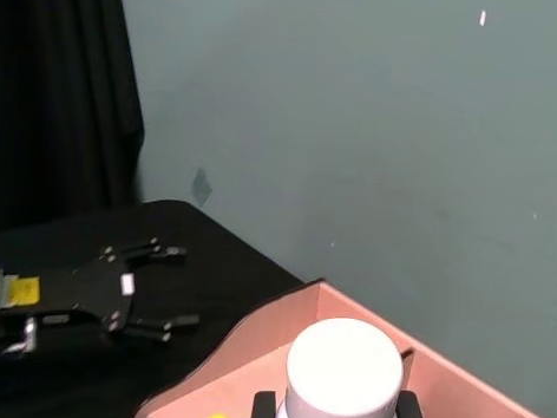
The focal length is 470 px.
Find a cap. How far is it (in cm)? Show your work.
Location: (343, 361)
Opposite edges: (288, 384), (400, 388)
Span in pixels = sqrt((400 - 288)**2 + (388 - 384)**2) = 112 px
True span ~ 3.1 cm
Depth = focal length * true span / span in pixels = 470 * 3.1 / 112 = 13.0 cm
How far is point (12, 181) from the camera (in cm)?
93.9
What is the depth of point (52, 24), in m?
0.823
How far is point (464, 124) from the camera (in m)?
0.435
